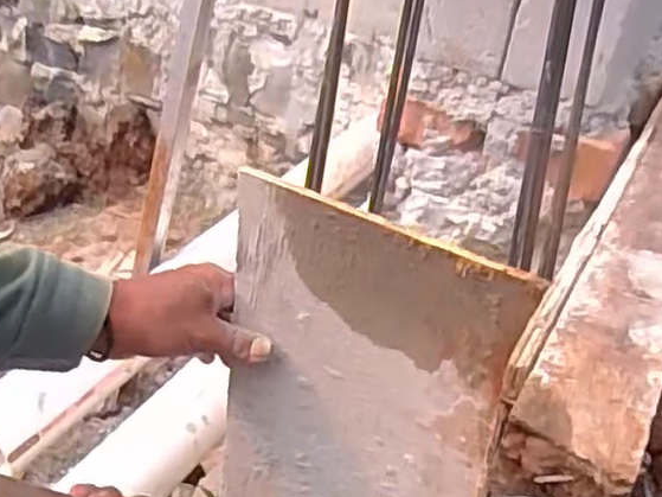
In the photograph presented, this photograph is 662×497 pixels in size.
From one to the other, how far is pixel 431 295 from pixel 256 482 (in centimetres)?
25.6

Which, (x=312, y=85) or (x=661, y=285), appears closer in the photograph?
(x=661, y=285)

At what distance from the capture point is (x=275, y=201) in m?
0.501

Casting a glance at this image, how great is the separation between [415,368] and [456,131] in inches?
8.85

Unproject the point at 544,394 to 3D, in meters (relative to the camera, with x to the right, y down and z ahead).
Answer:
(0.092, 0.063, 0.355)

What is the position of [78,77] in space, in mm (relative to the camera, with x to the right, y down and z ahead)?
(-593, -398, 1915)

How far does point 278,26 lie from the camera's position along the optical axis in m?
1.647

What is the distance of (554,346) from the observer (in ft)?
1.262

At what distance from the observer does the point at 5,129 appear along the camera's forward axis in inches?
78.18

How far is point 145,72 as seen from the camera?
72.49 inches

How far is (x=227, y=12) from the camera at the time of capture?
1691 millimetres

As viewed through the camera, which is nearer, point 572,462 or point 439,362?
point 572,462

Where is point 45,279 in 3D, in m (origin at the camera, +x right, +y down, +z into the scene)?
(-0.171, 0.019, 0.481)

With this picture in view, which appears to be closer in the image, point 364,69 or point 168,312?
point 168,312

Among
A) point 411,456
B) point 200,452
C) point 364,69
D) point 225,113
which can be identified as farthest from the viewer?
point 225,113

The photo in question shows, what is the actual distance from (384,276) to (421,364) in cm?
6.0

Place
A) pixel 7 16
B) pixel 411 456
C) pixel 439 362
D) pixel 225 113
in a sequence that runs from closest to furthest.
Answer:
pixel 439 362
pixel 411 456
pixel 225 113
pixel 7 16

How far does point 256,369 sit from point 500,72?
0.934ft

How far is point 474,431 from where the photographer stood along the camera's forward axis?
0.495 meters

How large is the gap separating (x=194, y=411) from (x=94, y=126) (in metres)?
1.189

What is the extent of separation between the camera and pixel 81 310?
49.0 cm

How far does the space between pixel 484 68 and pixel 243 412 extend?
31.6 centimetres

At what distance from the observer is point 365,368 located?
524mm
